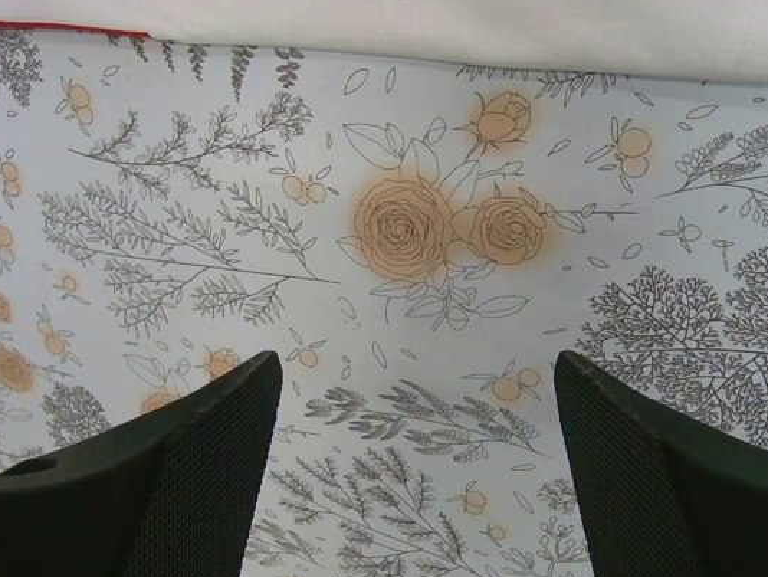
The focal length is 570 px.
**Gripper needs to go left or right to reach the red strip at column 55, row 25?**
I'd say left.

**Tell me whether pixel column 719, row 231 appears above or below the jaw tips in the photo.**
In the photo, pixel column 719, row 231 is above the jaw tips.

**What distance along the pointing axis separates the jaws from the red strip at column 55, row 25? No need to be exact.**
The red strip at column 55, row 25 is 14 cm ahead.

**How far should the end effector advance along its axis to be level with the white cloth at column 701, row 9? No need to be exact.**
That'd be 9 cm.

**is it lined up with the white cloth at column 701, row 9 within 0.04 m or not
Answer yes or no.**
No

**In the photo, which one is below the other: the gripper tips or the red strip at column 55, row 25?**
The gripper tips appear below the red strip at column 55, row 25 in the photo.

